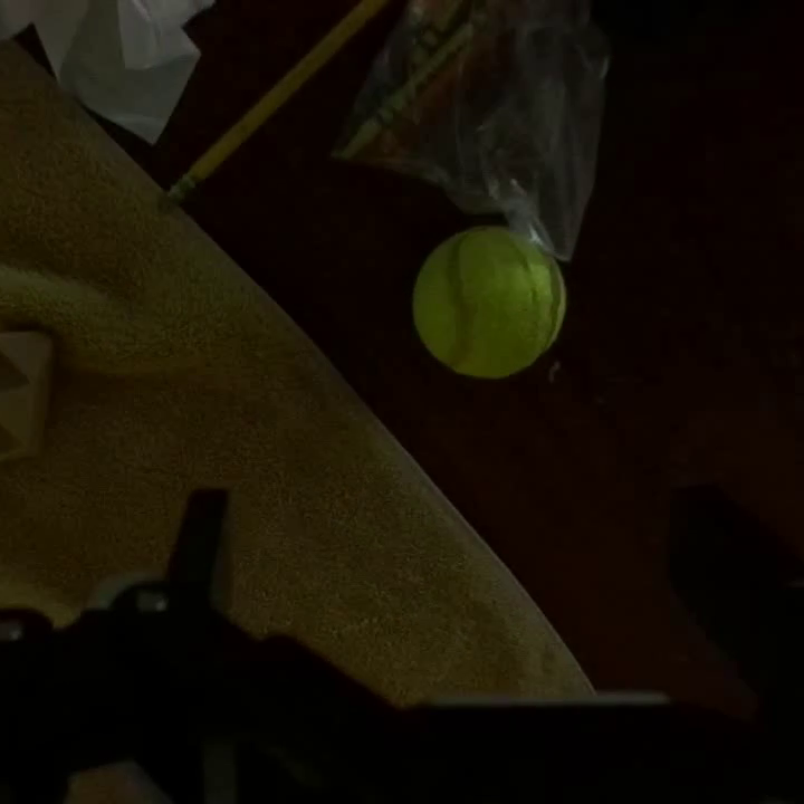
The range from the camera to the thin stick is 33 cm.
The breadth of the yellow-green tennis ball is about 6 cm.
